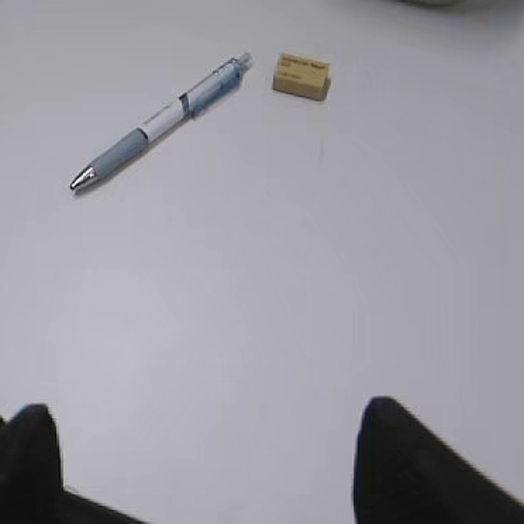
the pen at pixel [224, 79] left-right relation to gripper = right
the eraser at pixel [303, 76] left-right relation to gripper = right
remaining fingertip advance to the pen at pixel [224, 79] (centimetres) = 35
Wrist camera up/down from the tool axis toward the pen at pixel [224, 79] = up
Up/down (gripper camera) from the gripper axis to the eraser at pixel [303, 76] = up
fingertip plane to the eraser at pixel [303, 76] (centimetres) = 35
